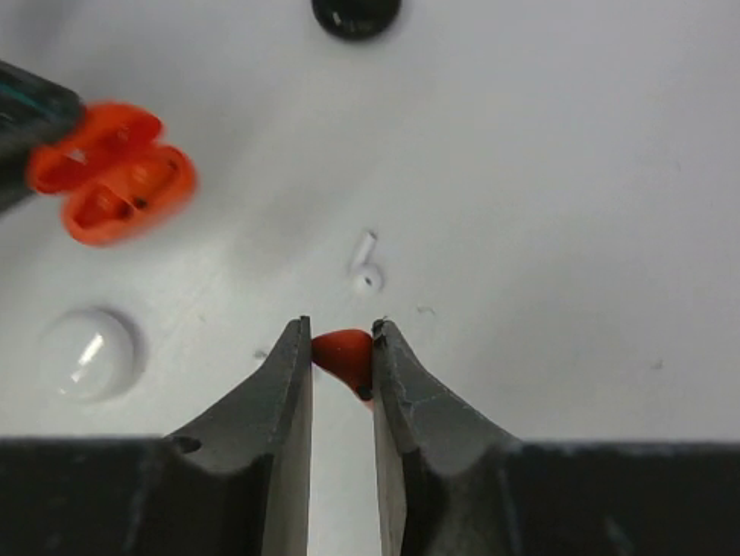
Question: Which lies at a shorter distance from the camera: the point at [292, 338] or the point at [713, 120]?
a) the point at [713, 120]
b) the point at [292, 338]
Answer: b)

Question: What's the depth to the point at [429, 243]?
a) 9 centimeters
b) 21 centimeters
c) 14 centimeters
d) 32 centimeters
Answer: d)

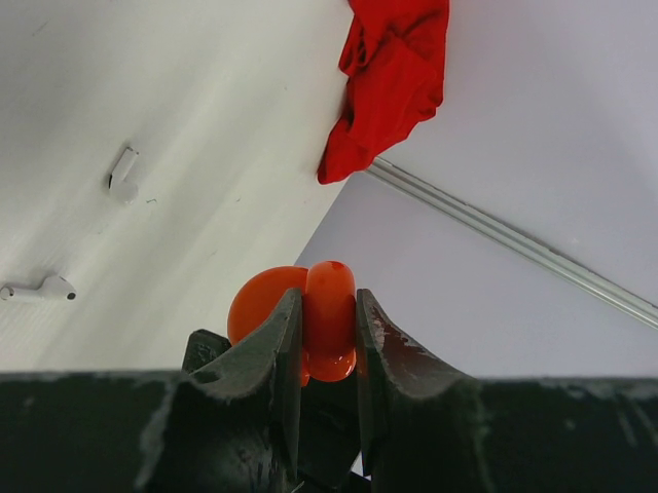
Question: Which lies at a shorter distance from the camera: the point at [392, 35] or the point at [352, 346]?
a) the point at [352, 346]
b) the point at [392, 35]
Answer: a)

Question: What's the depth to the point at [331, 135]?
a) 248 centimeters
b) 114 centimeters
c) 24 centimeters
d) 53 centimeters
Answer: d)

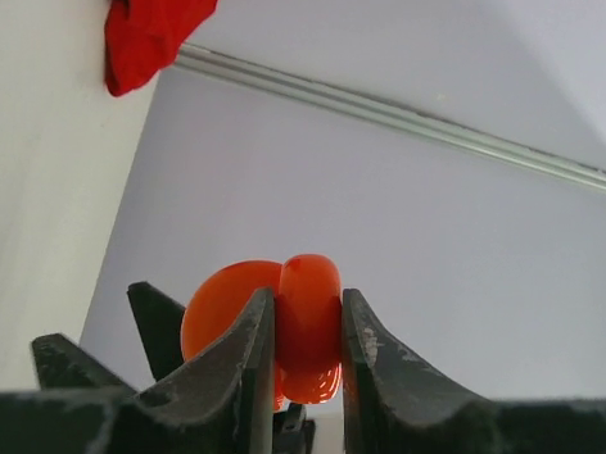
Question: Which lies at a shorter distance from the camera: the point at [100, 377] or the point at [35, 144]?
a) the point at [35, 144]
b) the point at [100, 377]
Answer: b)

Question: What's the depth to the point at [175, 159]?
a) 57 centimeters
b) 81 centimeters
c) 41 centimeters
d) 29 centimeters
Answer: b)

